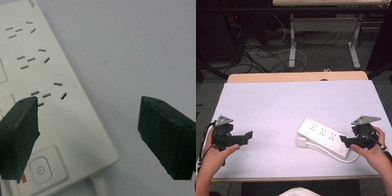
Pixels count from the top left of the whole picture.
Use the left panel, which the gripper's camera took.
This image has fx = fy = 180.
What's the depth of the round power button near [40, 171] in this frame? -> 14 centimeters.
